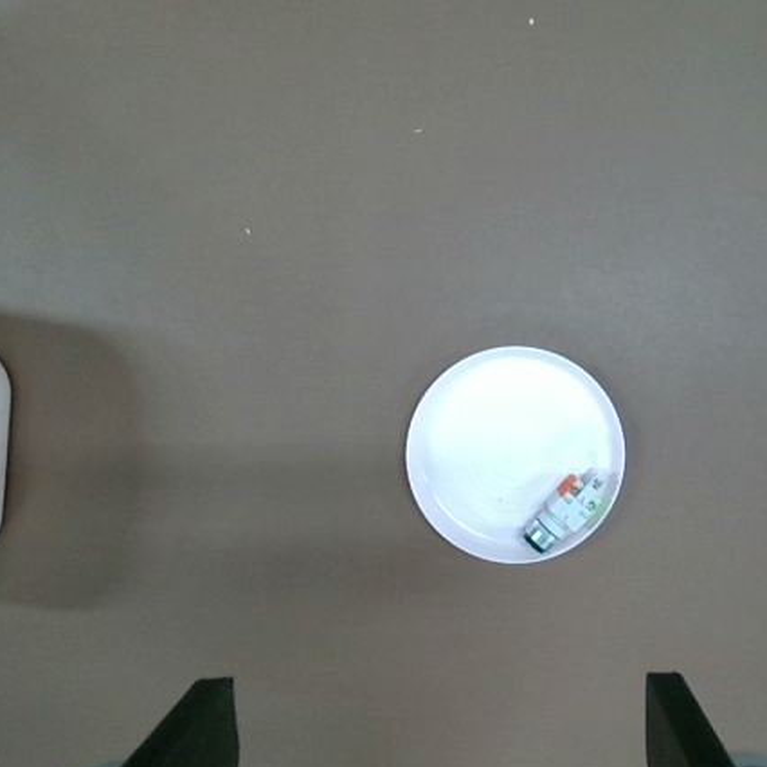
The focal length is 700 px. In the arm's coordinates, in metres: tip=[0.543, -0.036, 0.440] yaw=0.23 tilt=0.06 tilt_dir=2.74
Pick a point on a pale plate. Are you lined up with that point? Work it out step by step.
Pale plate: pixel (512, 422)
Where the gripper would land: (492, 461)
Gap right in the image ≈ 0.017 m
Gap up in the image ≈ 0.034 m
Image right, in the arm's axes = (cos(yaw), sin(yaw)) = (cos(0.23), sin(0.23)) = (0.974, 0.228)
Image up, in the arm's axes = (-sin(yaw), cos(yaw)) = (-0.228, 0.974)
Move = gap right × image right + gap up × image up = 0.017 × (0.974, 0.228) + 0.034 × (-0.228, 0.974) = (0.009, 0.037) m
Target = tip + move = (0.543, -0.036) + (0.009, 0.037) = (0.552, 0.001) m
Length of the move = √(0.009² + 0.037²) = 0.038 m
Lined up (within 0.02 m)? 0.038 ≥ 0.02, so no
